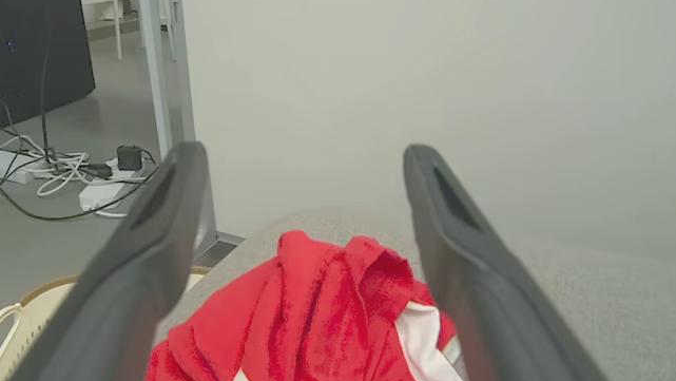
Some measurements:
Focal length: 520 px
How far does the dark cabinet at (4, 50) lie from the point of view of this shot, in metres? The dark cabinet at (4, 50) has a depth from the camera of 1.628 metres.
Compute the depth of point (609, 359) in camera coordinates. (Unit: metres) In camera coordinates, point (609, 359) has a depth of 0.316 metres.
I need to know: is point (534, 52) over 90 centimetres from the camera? Nope
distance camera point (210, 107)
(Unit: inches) The camera sees point (210, 107) at a depth of 35.1 inches.
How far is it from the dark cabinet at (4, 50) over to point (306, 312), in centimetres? The estimated distance from point (306, 312) to the dark cabinet at (4, 50) is 181.6 centimetres.
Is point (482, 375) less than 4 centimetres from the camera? Nope
